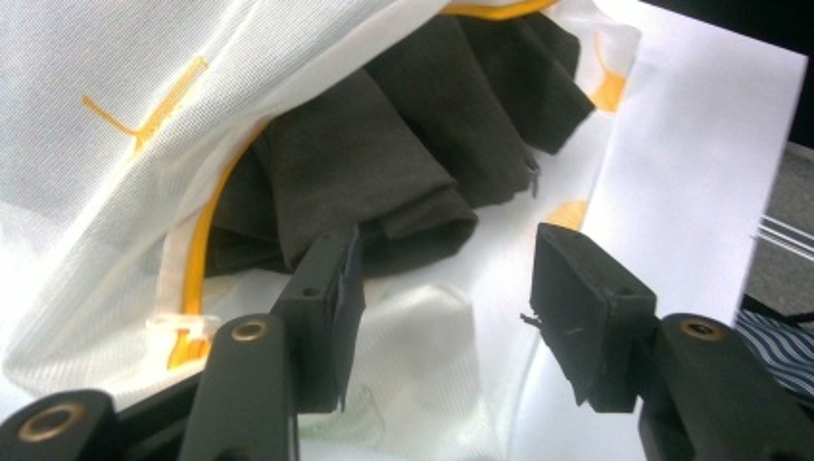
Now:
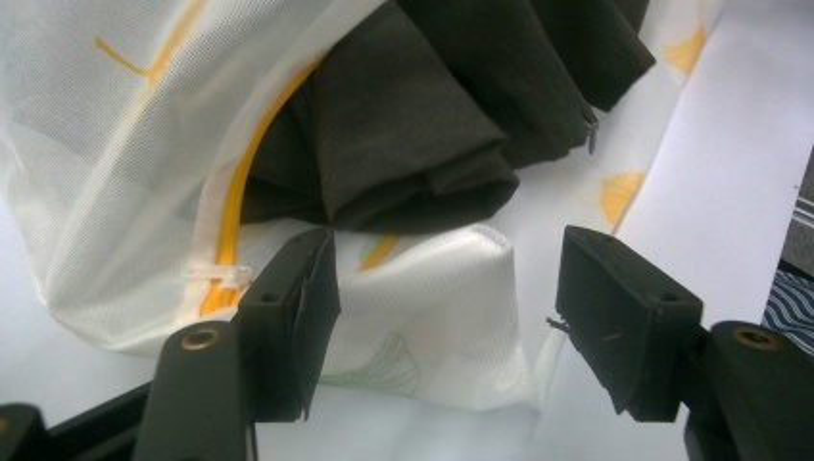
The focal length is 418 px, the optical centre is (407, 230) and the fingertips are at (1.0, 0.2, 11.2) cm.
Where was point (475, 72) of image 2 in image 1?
[426, 119]
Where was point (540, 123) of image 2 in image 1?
[487, 169]
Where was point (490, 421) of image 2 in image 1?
out of view
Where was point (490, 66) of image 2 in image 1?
[440, 114]
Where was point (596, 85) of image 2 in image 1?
[543, 129]
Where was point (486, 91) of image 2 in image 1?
[437, 137]
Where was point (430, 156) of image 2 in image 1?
[382, 203]
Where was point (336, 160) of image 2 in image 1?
[291, 211]
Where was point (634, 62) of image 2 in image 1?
[577, 108]
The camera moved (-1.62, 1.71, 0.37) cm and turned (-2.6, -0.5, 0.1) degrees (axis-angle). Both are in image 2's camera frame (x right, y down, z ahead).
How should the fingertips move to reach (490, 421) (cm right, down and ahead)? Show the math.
Match in image 1: out of view, so can't triangulate
Estimated depth ≈ 16.3 cm
Right of the camera = (x - centre x) * depth / focal length = (490 - 407) * 16.3 / 418 = 3.2 cm
Down from the camera = (y - centre y) * depth / focal length = (421 - 230) * 16.3 / 418 = 7.4 cm
Offset = (right, down, depth) - fingertips = (3.2, 7.4, 16.3) - (1.0, 0.2, 11.2) = (2.2, 7.2, 5.1) cm
Would closing now pinch that exact spot? no
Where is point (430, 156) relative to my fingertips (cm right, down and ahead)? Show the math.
Match in image 1: (382, 203)
Lens distortion: small
Corrected for the turn = (382, 203) rotated by (2.6, 0.5, -0.1) degrees = (386, 184)
Shift in x = 386 - 430 = -44 px
Pixels from centre = 386 - 407 = -21 px
Depth = (focal length * move right - pixels from centre * move ahead) / shift = (418 * (-1.62) - (-21) * 0.37) / (-44) = (-677.16 - (-7.77)) / (-44) = -669.39 / (-44) = 15.2 cm
Right of the camera = (x - centre x) * depth / focal length = (430 - 407) * 15.2 / 418 = 0.8 cm
Down from the camera = (y - centre y) * depth / focal length = (156 - 230) * 15.2 / 418 = -2.7 cm
Offset = (right, down, depth) - fingertips = (0.8, -2.7, 15.2) - (1.0, 0.2, 11.2) = (-0.2, -2.9, 4.0) cm
Would closing now pinch that exact spot? no
